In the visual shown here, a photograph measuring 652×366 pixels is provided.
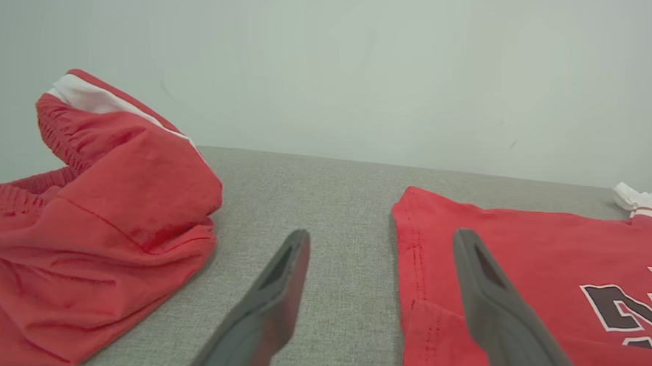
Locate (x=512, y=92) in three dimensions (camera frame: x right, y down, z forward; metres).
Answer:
(0.300, -0.148, 0.558)

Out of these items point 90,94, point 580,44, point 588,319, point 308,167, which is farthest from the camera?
point 580,44

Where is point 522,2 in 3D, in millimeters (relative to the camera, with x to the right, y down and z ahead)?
(284, -264, 510)

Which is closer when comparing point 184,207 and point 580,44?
point 184,207

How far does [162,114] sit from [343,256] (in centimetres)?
49.2

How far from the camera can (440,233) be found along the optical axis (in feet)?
0.902

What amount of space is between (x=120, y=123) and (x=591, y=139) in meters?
0.671

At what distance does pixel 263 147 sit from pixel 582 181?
0.578m

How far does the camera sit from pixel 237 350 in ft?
0.226

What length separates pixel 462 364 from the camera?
17.4 cm

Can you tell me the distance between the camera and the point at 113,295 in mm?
206

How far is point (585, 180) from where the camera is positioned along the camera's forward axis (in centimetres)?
59.7

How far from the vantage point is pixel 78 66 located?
0.624 metres

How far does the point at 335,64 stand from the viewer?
0.577m

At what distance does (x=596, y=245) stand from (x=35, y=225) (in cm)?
40.6

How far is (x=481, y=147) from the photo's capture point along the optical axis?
60.0 centimetres

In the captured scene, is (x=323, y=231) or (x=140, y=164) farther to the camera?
(x=323, y=231)

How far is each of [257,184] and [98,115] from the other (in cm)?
14.5

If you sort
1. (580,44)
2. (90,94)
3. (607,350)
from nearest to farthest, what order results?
(607,350) → (90,94) → (580,44)

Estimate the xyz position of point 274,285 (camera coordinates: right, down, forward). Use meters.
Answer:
(-0.012, 0.024, 0.085)

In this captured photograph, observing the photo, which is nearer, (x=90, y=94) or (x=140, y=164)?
(x=140, y=164)

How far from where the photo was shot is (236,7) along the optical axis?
1.850 ft

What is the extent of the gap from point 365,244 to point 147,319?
0.511 ft
